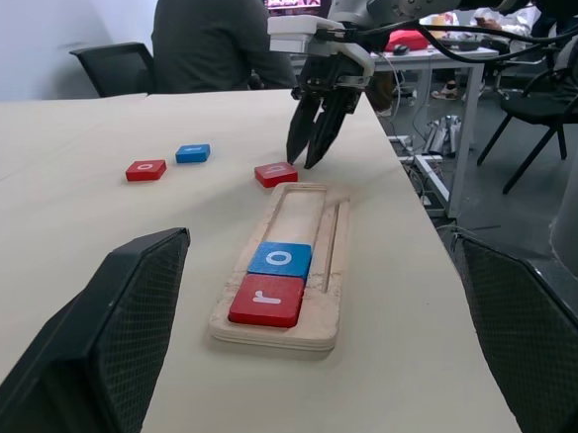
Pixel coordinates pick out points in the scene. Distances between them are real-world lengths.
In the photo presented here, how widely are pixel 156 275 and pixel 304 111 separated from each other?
0.292 m

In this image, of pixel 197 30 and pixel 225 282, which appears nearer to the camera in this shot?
pixel 225 282

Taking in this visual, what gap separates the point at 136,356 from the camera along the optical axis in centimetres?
6.8

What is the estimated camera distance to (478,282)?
8.8 cm

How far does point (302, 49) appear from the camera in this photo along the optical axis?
0.301 metres

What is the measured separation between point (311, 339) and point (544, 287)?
4.49 inches

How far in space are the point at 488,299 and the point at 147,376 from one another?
0.072m

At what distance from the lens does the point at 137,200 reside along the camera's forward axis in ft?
1.099

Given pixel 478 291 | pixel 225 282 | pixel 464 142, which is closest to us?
pixel 478 291

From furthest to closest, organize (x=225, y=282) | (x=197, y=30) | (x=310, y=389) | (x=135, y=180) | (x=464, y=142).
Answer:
1. (x=464, y=142)
2. (x=197, y=30)
3. (x=135, y=180)
4. (x=225, y=282)
5. (x=310, y=389)

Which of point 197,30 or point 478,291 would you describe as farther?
point 197,30

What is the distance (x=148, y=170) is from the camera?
13.84 inches

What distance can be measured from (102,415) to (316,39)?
0.298m

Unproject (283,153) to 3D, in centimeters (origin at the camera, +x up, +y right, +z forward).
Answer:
(6.8, -0.6, 42.4)

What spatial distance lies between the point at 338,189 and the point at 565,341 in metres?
0.247

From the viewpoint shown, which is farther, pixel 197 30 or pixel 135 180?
pixel 197 30

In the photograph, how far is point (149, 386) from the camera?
0.075 m

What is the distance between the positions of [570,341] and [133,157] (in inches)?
17.43

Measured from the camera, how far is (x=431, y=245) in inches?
9.74

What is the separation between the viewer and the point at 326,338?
167 mm

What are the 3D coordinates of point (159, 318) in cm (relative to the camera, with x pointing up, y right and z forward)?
(-2.1, -2.6, 8.0)

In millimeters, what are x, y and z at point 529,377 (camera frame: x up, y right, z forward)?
(-29, 44, 69)

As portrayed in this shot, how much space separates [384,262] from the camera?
237 mm
